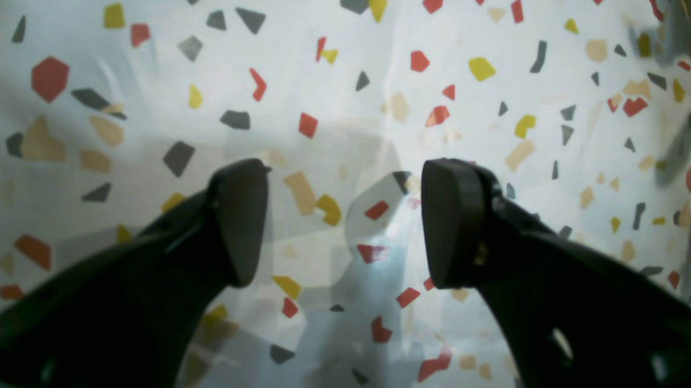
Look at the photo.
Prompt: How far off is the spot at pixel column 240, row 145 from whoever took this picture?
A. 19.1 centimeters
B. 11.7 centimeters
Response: B. 11.7 centimeters

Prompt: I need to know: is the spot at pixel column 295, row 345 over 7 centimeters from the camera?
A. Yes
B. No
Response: A. Yes

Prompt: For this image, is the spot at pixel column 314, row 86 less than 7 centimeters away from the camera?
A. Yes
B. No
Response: B. No

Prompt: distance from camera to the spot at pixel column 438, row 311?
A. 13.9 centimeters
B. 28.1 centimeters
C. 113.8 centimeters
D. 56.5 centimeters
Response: A. 13.9 centimeters

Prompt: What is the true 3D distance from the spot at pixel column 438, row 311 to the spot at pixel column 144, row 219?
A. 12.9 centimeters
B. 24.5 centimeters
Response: A. 12.9 centimeters

